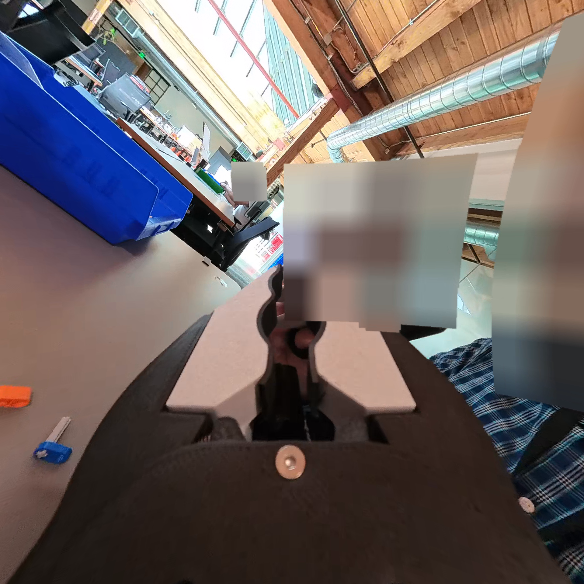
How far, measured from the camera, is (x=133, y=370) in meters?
0.208

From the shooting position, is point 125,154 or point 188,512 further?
point 125,154

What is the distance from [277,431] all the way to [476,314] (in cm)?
318.0

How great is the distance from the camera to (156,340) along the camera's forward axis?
256mm

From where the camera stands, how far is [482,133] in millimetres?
2667

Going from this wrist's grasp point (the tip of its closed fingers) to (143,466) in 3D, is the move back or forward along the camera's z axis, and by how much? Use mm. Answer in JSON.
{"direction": "back", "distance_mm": 100}

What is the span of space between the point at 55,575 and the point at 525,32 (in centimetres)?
346.9

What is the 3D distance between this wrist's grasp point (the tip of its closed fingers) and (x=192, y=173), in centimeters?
237.2

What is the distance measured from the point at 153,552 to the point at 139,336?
0.242 metres

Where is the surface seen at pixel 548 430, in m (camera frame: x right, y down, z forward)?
(0.227, 0.123, 0.217)

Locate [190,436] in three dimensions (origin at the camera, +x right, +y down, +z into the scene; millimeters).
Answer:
(-24, 34, 57)

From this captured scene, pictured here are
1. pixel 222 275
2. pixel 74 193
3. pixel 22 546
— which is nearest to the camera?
pixel 22 546

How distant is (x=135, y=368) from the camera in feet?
0.690

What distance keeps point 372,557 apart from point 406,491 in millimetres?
12

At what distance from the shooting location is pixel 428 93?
2.118m

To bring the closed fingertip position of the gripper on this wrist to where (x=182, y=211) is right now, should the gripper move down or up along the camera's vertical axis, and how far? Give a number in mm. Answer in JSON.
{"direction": "up", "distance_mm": 149}

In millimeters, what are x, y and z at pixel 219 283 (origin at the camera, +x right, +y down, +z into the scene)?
(-162, -19, 544)

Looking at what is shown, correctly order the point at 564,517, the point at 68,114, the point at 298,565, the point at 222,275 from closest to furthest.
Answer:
the point at 298,565 < the point at 564,517 < the point at 68,114 < the point at 222,275

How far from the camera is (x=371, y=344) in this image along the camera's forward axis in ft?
0.266

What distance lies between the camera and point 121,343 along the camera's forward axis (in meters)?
0.220

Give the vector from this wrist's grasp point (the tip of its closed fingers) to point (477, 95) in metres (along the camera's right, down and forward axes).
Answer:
(1.334, -1.400, 1.614)

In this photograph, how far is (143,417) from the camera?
6.1cm

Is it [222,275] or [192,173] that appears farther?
[192,173]

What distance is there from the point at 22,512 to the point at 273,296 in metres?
0.148

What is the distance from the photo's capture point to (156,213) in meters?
0.492

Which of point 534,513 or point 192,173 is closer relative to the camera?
point 534,513

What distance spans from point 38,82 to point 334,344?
1.554 feet
